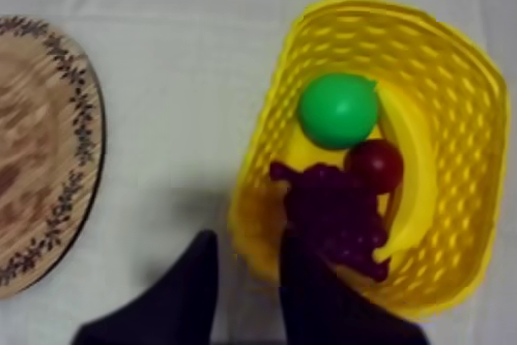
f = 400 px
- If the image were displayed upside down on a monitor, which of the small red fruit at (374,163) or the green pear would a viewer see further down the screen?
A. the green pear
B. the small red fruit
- A
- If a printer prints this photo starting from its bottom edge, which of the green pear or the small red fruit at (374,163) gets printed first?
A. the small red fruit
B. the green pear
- A
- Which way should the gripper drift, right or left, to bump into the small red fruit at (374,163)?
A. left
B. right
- B
